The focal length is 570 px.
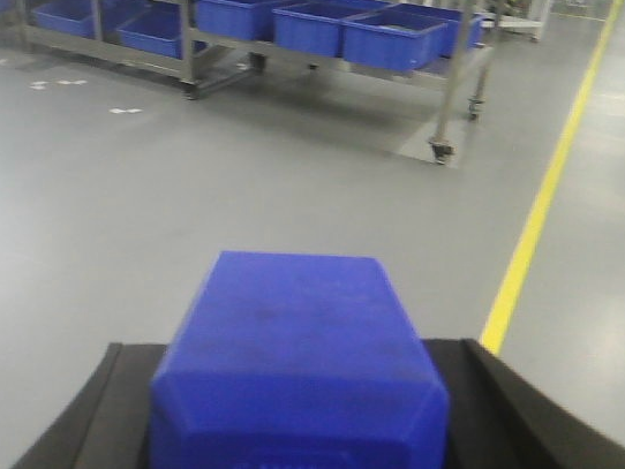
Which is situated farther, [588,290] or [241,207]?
[241,207]

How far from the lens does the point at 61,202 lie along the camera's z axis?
2.088 meters

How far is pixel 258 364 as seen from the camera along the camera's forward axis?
0.272 ft

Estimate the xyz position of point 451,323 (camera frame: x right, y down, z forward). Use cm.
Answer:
(39.5, 25.4, 166.2)

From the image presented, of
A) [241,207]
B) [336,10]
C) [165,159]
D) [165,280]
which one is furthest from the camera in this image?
[336,10]

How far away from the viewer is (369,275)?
11.6cm

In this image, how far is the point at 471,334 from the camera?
163.5 centimetres

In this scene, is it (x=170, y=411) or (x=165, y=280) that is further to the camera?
(x=165, y=280)

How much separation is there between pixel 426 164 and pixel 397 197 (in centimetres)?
37.9

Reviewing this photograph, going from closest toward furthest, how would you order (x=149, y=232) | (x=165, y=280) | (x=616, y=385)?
1. (x=616, y=385)
2. (x=165, y=280)
3. (x=149, y=232)

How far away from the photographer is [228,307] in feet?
0.331

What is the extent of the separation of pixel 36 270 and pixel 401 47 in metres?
1.638

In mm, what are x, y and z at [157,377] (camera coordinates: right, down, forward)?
(-22, 20, 79)

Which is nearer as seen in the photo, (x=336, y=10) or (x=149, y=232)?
(x=149, y=232)

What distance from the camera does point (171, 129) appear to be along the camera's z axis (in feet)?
8.929

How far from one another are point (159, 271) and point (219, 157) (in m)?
0.865

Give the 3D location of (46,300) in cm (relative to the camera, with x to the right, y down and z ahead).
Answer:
(-75.7, 18.8, 161.6)

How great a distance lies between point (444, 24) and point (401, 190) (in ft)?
2.606

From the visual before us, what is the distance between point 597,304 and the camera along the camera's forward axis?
1793 mm

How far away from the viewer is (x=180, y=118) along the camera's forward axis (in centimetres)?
285.4

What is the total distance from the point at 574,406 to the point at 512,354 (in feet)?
0.641

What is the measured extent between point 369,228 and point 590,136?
1587 mm

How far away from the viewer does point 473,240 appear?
2.066 metres
